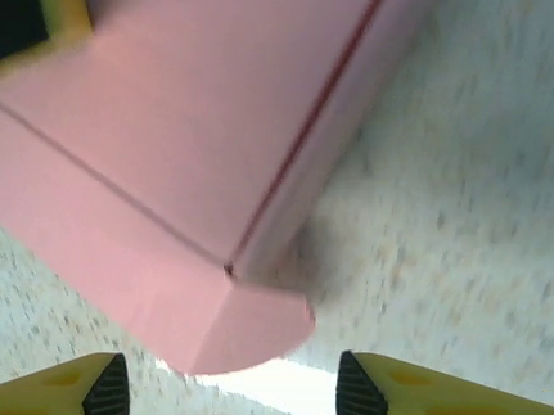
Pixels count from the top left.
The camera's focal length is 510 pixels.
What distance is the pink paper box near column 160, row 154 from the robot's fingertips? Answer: 7.1 centimetres.
